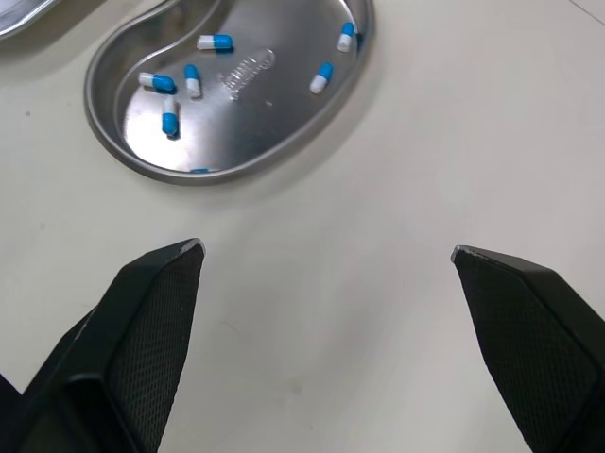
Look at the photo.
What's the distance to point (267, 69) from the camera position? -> 8.8 inches
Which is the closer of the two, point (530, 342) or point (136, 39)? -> Point (530, 342)
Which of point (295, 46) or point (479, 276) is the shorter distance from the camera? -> Point (479, 276)
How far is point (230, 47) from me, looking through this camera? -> 8.8 inches
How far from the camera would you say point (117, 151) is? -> 7.4 inches
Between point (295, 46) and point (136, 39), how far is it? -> 3.6 inches
